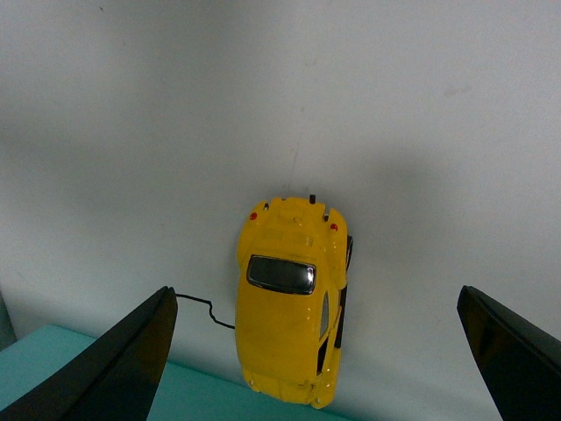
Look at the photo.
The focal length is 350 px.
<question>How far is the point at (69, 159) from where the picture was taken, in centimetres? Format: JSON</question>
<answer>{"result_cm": 18.9}</answer>
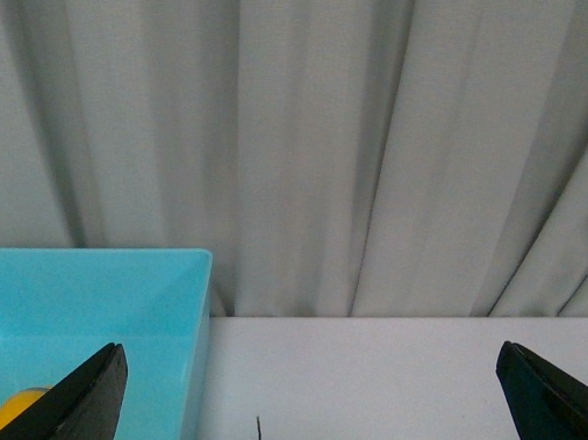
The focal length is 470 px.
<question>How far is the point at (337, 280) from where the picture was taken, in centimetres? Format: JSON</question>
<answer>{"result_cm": 47.9}</answer>
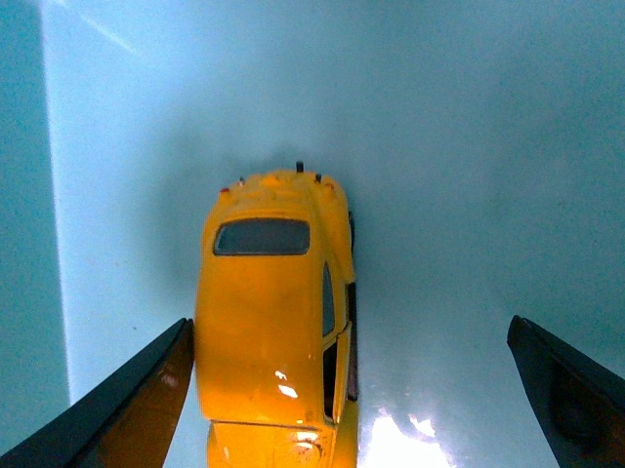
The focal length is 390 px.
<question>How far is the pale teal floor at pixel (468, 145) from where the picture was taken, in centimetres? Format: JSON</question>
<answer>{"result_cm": 12.0}</answer>
